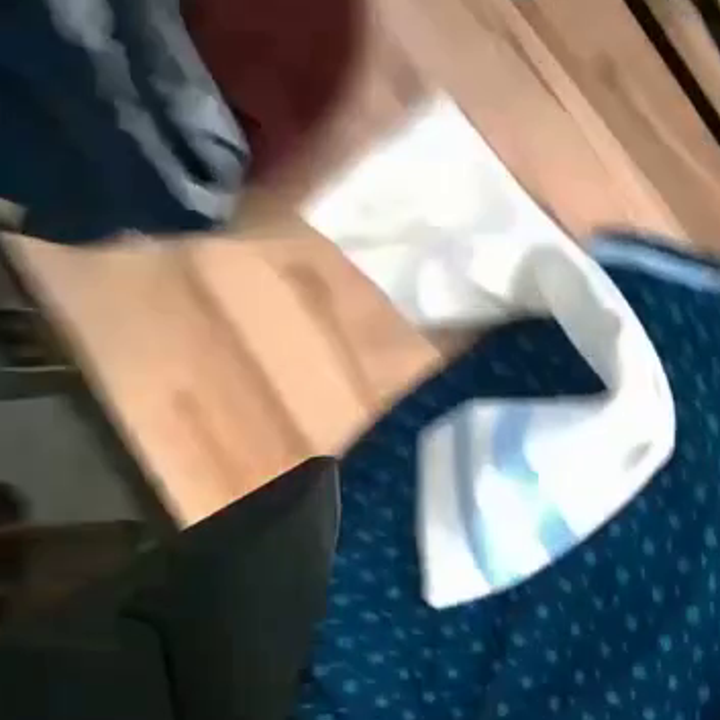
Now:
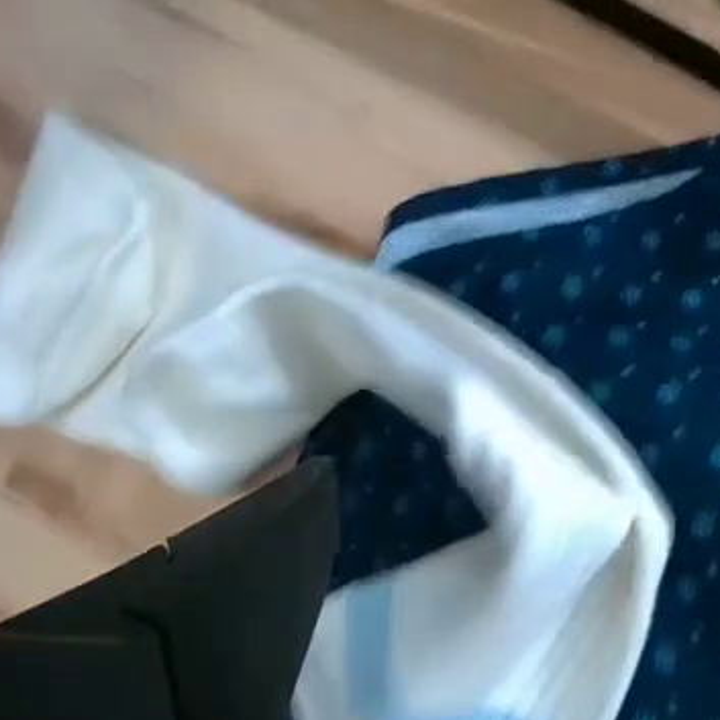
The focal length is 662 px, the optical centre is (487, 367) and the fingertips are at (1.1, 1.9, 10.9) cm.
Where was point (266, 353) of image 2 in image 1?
[519, 272]
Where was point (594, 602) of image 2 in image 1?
[620, 460]
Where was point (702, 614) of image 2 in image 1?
[667, 493]
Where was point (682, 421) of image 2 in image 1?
[701, 399]
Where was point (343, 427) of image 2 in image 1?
[513, 331]
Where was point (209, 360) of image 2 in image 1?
[491, 261]
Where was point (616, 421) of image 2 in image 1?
[671, 385]
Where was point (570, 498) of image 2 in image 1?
[638, 405]
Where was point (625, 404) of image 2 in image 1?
[677, 380]
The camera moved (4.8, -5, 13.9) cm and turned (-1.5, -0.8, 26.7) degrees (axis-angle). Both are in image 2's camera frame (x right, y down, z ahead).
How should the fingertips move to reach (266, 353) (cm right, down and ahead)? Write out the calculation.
Match in image 1: (519, 272)
Lens distortion: small
With the camera's turn undone = (519, 272) rotated by (1.5, 0.8, -26.7) degrees = (478, 248)
Shift in x = 478 - 266 = 212 px
Pixels from centre = 478 - 487 = -9 px
Depth = (focal length * move right - pixels from centre * move ahead) / shift = (662 * 4.8 - (-9) * 13.9) / 212 = (3177.6 - (-125.1)) / 212 = 3302.7 / 212 = 15.6 cm
Right of the camera = (x - centre x) * depth / focal length = (266 - 487) * 15.6 / 662 = -5.2 cm
Down from the camera = (y - centre y) * depth / focal length = (353 - 367) * 15.6 / 662 = -0.3 cm
From the fingertips = (right, down, depth) - fingertips = (-5.2, -0.3, 15.6) - (1.1, 1.9, 10.9) = (-6.3, -2.2, 4.7) cm
Between the fingers? no
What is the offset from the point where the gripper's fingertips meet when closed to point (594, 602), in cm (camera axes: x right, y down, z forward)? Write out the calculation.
Match in image 1: (620, 460)
Lens distortion: small
With the camera's turn undone = (620, 460) rotated by (1.5, 0.8, -26.7) degrees = (653, 372)
Shift in y = 372 - 602 = -230 px
Pixels from centre = 372 - 367 = 5 px
Depth = (focal length * move down - pixels from centre * move ahead) / shift = (662 * (-5) - 5 * 13.9) / (-230) = (-3310 - 69.5) / (-230) = -3379.5 / (-230) = 14.7 cm
Right of the camera = (x - centre x) * depth / focal length = (594 - 487) * 14.7 / 662 = 2.4 cm
Down from the camera = (y - centre y) * depth / focal length = (602 - 367) * 14.7 / 662 = 5.2 cm
From the fingertips = (right, down, depth) - fingertips = (2.4, 5.2, 14.7) - (1.1, 1.9, 10.9) = (1.3, 3.3, 3.8) cm
Between the fingers? no
